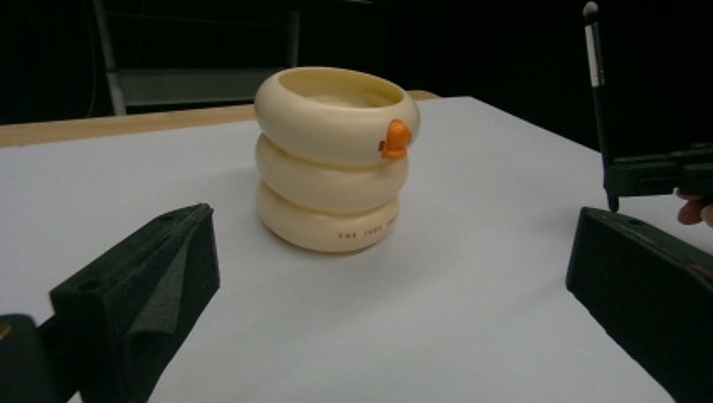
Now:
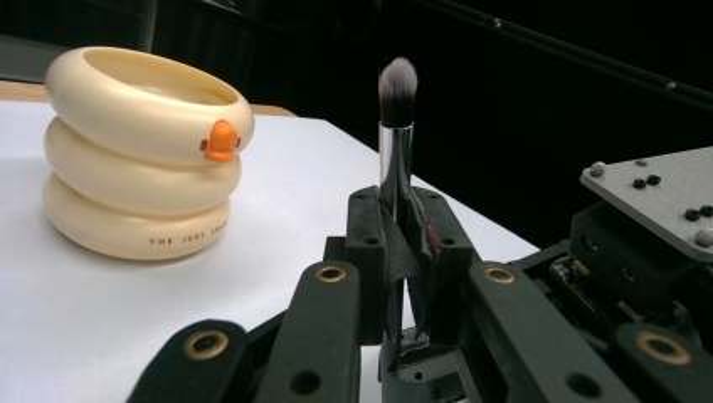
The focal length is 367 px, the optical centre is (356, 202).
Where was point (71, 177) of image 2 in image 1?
[277, 185]
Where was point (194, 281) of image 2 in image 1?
[377, 270]
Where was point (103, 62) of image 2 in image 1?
[292, 83]
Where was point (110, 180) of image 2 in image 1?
[307, 185]
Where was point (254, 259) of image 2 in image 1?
[426, 248]
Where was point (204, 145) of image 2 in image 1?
[381, 146]
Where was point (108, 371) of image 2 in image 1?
[325, 349]
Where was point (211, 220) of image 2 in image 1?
[385, 214]
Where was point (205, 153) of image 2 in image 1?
[383, 153]
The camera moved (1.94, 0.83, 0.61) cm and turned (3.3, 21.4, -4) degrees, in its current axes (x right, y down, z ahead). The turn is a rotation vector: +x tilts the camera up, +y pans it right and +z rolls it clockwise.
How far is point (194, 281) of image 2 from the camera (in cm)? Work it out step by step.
In image 1: (377, 270)
Lens distortion: small
With the camera's turn undone = (377, 270) rotated by (-3.3, -21.4, 4) degrees = (229, 293)
Shift in x = 229 − 194 = 35 px
Pixels from centre = 229 − 356 = -127 px
Depth = (focal length × move right − pixels from centre × move ahead) ÷ shift = (367 × 1.94 − (-127) × 0.61) ÷ 35 = (711.98 − (-77.47)) ÷ 35 = 789.45 ÷ 35 = 22.6 cm
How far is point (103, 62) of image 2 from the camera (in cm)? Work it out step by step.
In image 1: (292, 83)
Lens distortion: small
With the camera's turn undone = (292, 83) rotated by (-3.3, -21.4, 4) degrees = (146, 81)
Shift in x = 146 − 103 = 43 px
Pixels from centre = 146 − 356 = -210 px
Depth = (focal length × move right − pixels from centre × move ahead) ÷ shift = (367 × 1.94 − (-210) × 0.61) ÷ 43 = (711.98 − (-128.1)) ÷ 43 = 840.08 ÷ 43 = 19.5 cm
